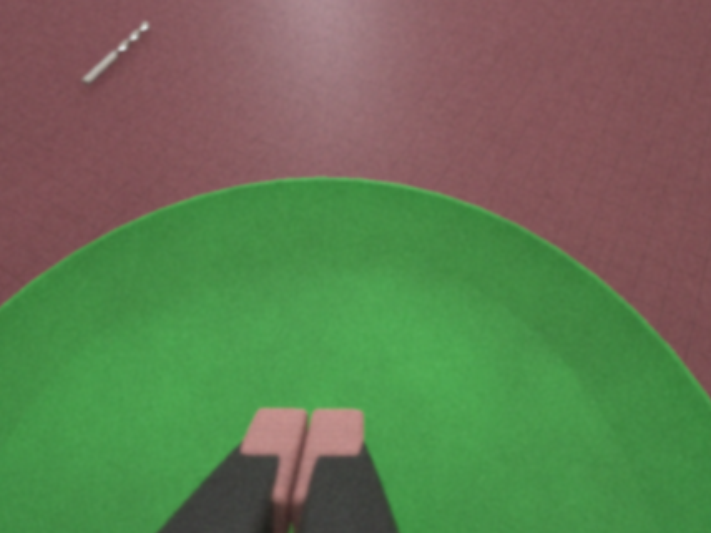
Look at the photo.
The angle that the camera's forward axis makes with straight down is 34°.
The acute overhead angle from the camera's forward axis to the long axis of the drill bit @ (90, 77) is 20°.
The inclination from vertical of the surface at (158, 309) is 90°.
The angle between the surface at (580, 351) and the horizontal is 27°.
